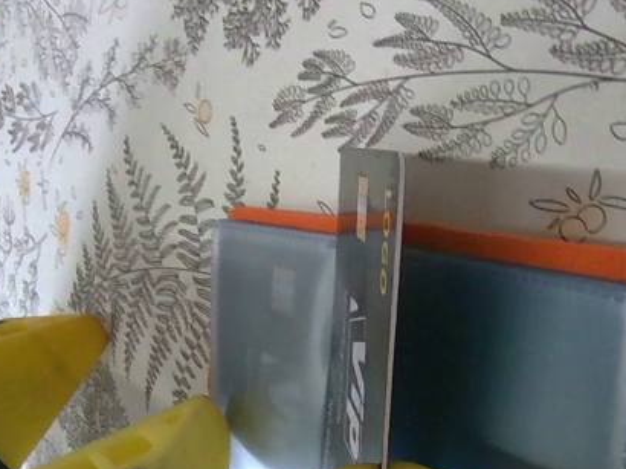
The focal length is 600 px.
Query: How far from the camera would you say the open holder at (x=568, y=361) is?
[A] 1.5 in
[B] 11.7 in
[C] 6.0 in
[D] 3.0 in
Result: D
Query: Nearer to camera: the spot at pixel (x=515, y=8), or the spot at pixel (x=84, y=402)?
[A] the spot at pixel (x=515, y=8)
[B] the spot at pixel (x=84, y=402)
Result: A
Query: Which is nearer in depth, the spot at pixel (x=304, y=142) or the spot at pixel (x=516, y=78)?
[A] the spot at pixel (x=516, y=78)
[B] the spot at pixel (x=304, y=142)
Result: A
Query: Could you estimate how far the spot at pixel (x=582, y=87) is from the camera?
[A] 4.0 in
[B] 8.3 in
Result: A
